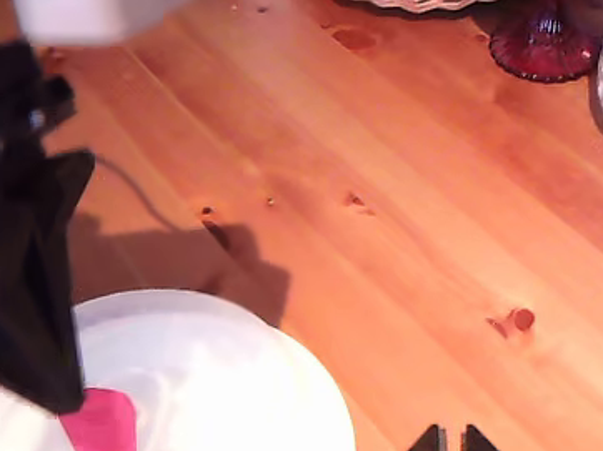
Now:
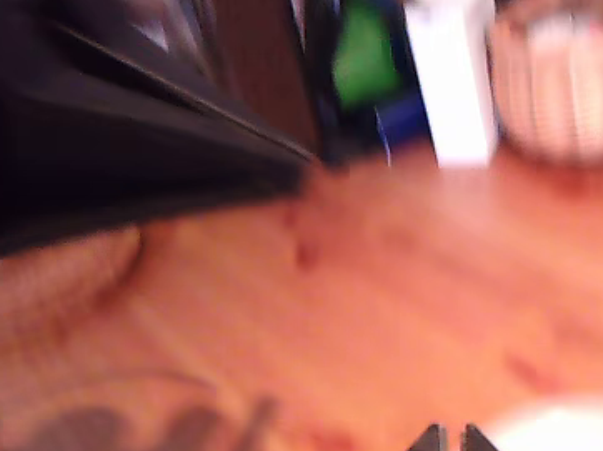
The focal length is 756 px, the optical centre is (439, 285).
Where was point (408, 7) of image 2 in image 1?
out of view
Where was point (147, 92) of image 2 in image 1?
moved
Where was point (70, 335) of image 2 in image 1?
out of view
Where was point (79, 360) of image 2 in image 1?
out of view
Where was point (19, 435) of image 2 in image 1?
out of view
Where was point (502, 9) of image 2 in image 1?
out of view
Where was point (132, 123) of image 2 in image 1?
moved
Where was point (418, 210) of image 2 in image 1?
[195, 25]
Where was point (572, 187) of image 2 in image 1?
[362, 32]
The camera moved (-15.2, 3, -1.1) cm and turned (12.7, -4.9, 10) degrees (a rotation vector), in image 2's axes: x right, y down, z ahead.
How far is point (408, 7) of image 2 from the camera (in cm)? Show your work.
In image 1: out of view, so can't triangulate
Depth ≈ 66.8 cm
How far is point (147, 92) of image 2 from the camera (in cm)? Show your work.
In image 1: it moved, so can't triangulate
Depth ≈ 20.0 cm
